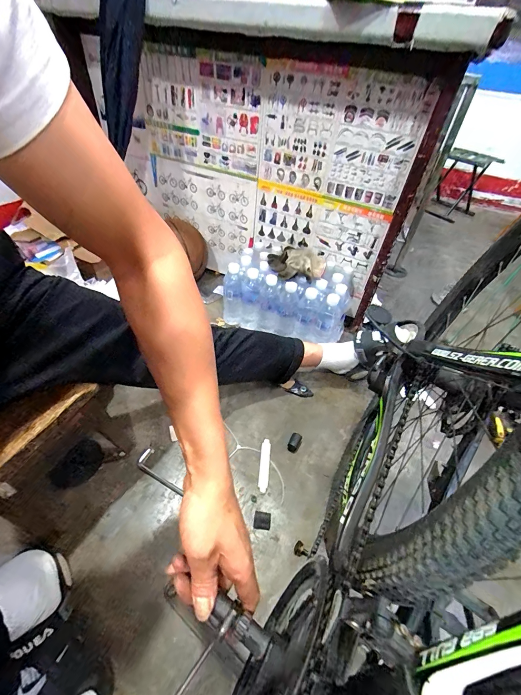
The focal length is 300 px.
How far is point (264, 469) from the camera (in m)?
0.69
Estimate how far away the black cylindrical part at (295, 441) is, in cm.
74.5
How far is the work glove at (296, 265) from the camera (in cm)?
89.8
